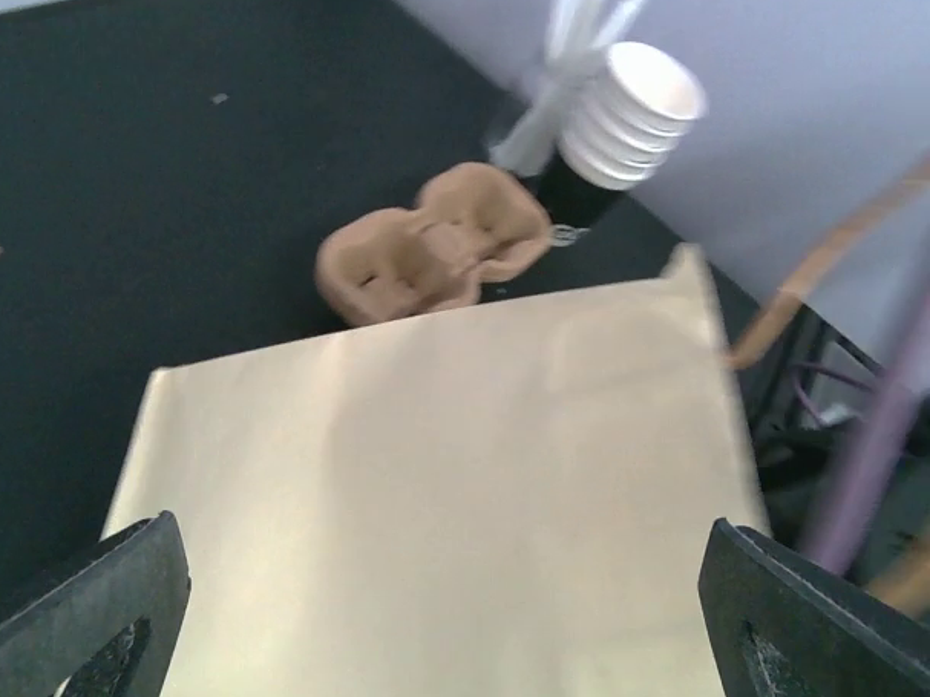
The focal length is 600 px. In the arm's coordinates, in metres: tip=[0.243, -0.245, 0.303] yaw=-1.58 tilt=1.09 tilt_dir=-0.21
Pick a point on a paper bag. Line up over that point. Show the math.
Paper bag: pixel (448, 512)
Where the gripper would land: (253, 696)
Offset right in the image ≈ 0.035 m
Offset up in the image ≈ 0.041 m
Image right, in the arm's axes = (cos(yaw), sin(yaw)) = (cos(-1.58), sin(-1.58)) = (-0.009, -1.000)
Image up, in the arm's axes = (-sin(yaw), cos(yaw)) = (1.000, -0.009)
Move = offset right * image right + offset up * image up = 0.035 * (-0.009, -1.000) + 0.041 * (1.000, -0.009) = (0.041, -0.035) m
New position = tip + move = (0.243, -0.245) + (0.041, -0.035) = (0.284, -0.280) m
Length of the move = sqrt(0.041^2 + (-0.035)^2) = 0.054 m
Lined up before moving (within 0.02 m)? 0.054 >= 0.02, so no
